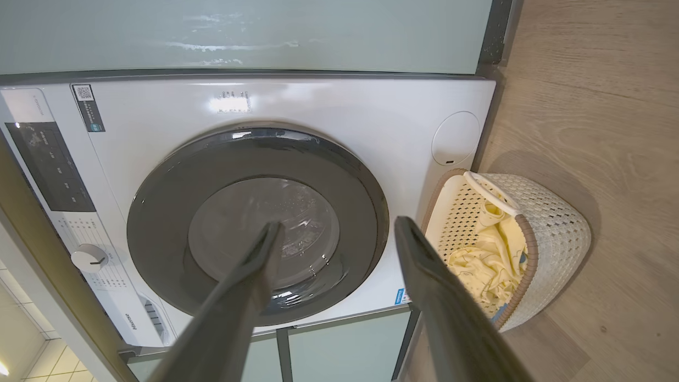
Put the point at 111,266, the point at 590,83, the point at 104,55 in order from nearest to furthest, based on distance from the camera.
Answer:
the point at 104,55, the point at 590,83, the point at 111,266

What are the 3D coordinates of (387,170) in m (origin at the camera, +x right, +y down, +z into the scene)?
(0.094, -0.041, 0.537)

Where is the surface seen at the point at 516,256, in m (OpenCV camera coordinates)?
(0.291, 0.108, 0.438)

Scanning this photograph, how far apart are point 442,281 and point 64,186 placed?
1.836 ft

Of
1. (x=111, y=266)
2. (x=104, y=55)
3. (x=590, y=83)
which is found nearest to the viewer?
(x=104, y=55)

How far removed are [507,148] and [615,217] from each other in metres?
0.218

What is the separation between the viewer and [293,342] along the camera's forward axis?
0.723 m

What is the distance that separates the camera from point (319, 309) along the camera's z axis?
24.92 inches

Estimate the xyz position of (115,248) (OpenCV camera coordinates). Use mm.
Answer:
(-401, 102, 473)

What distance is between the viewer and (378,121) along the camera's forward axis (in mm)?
483

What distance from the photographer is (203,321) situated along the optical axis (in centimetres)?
6.3

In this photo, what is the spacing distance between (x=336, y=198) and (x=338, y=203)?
1.1 cm

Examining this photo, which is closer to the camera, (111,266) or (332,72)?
(332,72)

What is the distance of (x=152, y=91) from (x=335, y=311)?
2.029ft

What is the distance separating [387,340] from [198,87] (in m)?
0.843

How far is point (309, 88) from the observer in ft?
1.400

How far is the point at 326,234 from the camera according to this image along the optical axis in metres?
0.585

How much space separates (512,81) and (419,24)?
23.0 centimetres

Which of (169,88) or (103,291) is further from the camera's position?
(103,291)

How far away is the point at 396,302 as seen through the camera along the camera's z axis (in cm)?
75.8

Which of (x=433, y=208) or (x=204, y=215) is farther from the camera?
(x=433, y=208)

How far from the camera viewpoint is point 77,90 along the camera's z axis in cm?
34.6

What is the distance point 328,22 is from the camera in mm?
391
